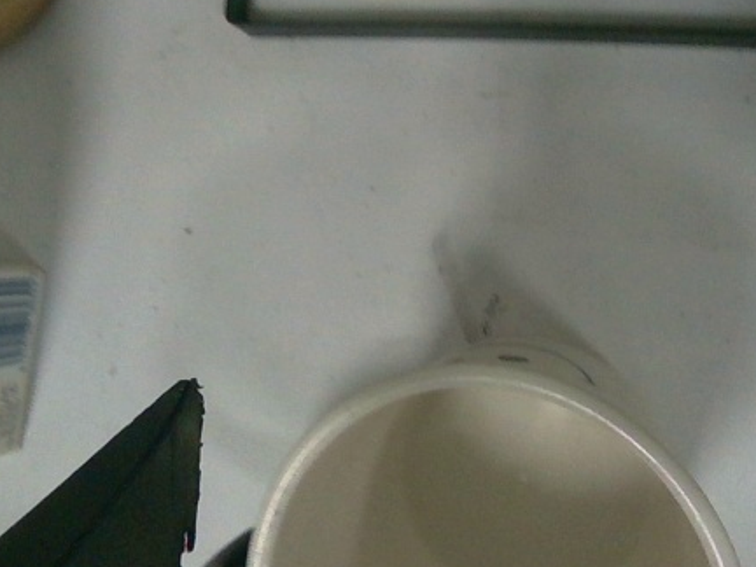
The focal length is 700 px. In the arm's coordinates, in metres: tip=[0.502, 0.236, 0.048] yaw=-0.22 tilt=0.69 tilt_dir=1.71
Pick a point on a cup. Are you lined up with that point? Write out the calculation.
Cup: at (483, 497)
Going straight down, the gripper lands at: (488, 366)
Offset right in the picture ~ -0.015 m
Offset up in the picture ~ -0.047 m
Picture right, in the arm's axes = (cos(yaw), sin(yaw)) = (cos(-0.22), sin(-0.22)) = (0.976, -0.218)
Picture up, in the arm's axes = (-sin(yaw), cos(yaw)) = (0.218, 0.976)
Move = offset right * picture right + offset up * picture up = -0.015 * (0.976, -0.218) + (-0.047) * (0.218, 0.976) = (-0.025, -0.043) m
New position = tip + move = (0.502, 0.236) + (-0.025, -0.043) = (0.477, 0.193) m
Distance to move = sqrt((-0.025)**2 + (-0.043)**2) = 0.050 m
Lined up (within 0.02 m)? 0.050 >= 0.02, so no
